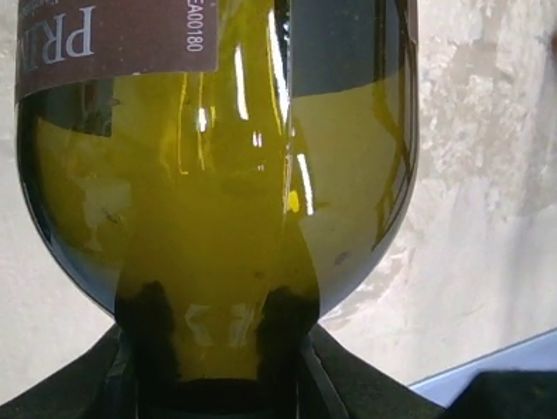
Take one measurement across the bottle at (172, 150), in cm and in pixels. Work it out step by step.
Physical size ≈ 6.6 cm
Opposite edges: (17, 150), (416, 150)
Size in the image = 416 - 17 = 399 px
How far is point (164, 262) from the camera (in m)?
0.090
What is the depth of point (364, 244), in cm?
10.1
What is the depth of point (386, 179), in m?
0.099
